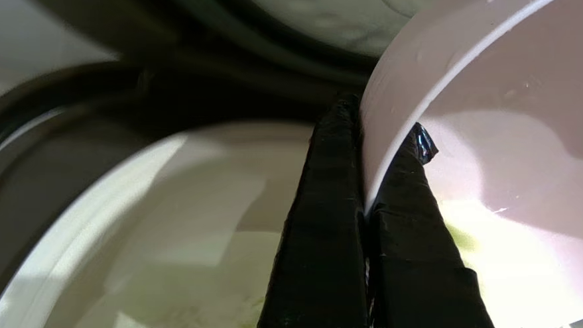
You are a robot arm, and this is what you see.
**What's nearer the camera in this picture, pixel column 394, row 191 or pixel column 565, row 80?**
Pixel column 394, row 191.

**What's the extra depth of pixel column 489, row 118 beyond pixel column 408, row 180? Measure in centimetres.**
6.3 cm.

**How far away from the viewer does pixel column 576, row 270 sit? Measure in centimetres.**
16.1 cm.

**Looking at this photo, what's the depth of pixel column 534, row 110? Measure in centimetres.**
15.7 cm.

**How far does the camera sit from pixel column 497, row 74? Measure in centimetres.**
14.8 cm.

